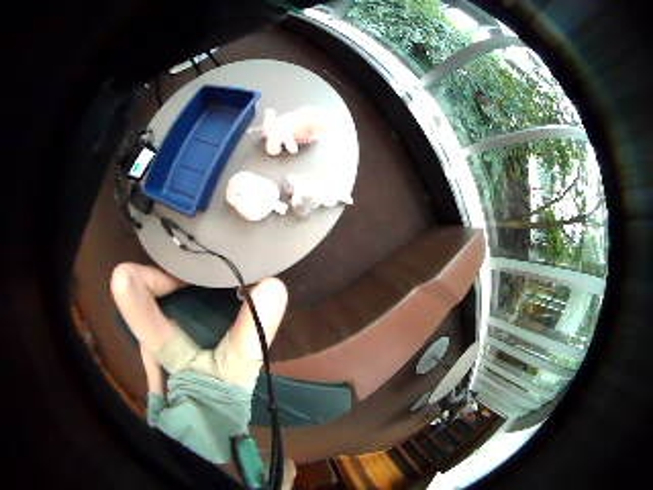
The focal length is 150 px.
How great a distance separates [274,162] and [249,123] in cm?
16.7

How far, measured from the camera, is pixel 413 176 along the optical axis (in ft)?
3.60

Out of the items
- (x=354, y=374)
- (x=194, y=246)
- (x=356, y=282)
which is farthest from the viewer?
(x=356, y=282)

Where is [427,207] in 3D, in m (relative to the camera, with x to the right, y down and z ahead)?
(0.793, -0.239, 1.134)

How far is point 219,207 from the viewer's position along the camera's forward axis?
1.269 ft

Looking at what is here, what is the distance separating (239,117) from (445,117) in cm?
142.1

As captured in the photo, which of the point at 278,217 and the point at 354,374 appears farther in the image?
the point at 354,374

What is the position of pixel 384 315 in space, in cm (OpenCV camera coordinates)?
(23.0, 34.3, 60.0)

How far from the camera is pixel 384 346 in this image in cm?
60.5

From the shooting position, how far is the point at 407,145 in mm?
1035

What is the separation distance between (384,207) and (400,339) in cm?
82.0

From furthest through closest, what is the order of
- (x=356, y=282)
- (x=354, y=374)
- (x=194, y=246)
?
(x=356, y=282), (x=354, y=374), (x=194, y=246)

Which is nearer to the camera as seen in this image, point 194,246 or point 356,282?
point 194,246

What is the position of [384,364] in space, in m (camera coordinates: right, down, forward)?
(0.270, 0.654, 0.610)

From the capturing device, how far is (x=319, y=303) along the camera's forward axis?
2.973ft

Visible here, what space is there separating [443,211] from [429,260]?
57.3 centimetres

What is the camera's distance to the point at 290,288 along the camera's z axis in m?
0.89

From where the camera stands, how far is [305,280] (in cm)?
90.9

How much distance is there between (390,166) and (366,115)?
18.54 inches

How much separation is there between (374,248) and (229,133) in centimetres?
96.3

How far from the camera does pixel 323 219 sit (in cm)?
47.3

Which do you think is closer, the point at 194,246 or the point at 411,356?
the point at 194,246

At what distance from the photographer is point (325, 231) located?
18.78 inches
